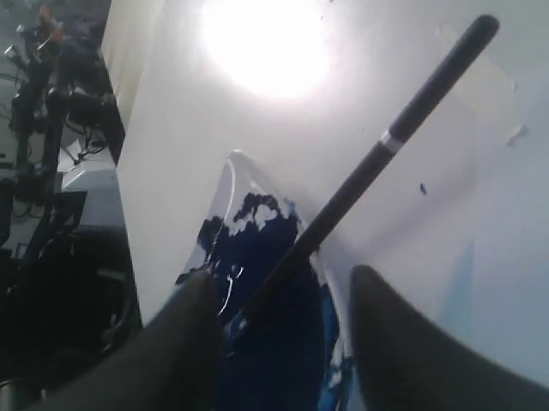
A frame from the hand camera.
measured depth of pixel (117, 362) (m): 0.07
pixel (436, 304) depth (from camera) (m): 0.19
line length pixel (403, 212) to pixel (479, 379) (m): 0.16
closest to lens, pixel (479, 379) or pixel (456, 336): pixel (479, 379)
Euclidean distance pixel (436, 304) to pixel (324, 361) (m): 0.08
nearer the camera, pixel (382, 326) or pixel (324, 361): pixel (382, 326)
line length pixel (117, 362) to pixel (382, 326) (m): 0.05
